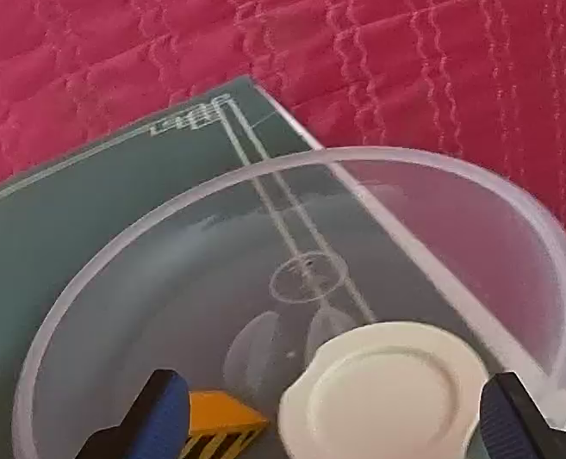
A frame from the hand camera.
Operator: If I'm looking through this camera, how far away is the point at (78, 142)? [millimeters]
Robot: approximately 562 millimeters
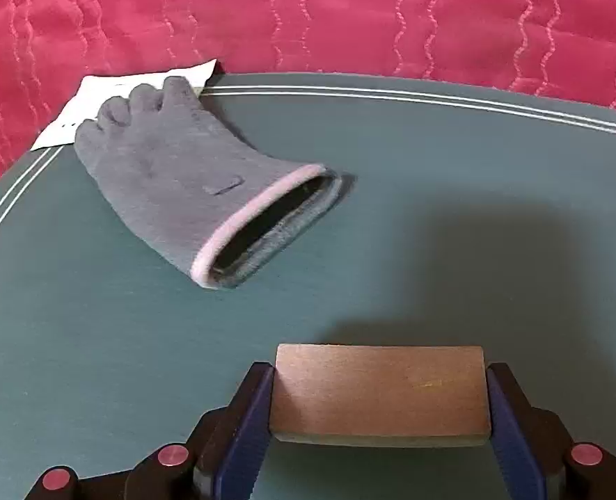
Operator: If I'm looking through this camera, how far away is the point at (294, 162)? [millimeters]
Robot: approximately 229 millimeters
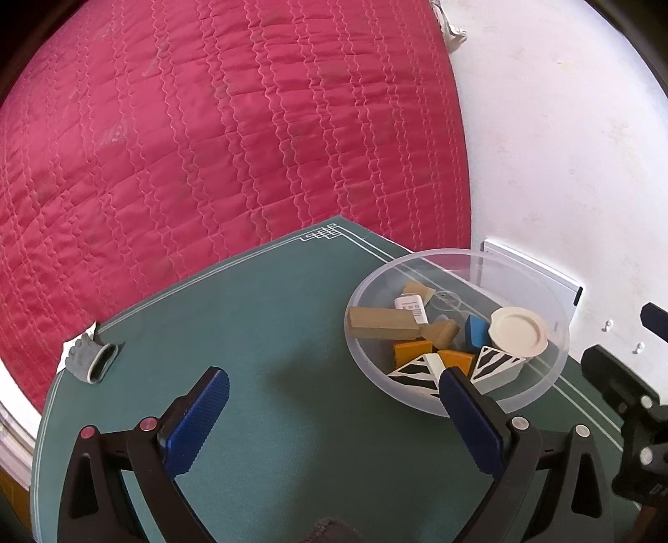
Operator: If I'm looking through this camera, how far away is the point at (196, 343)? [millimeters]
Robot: approximately 309 millimeters
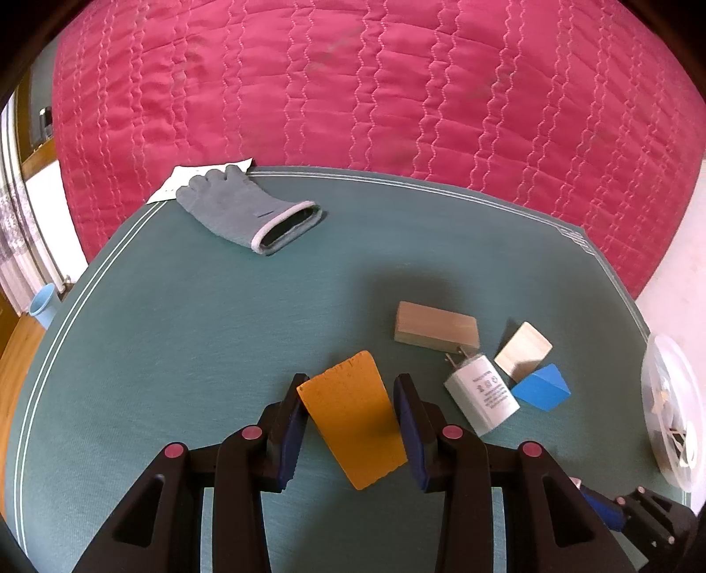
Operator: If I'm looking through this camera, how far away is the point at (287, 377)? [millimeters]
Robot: approximately 160 millimeters
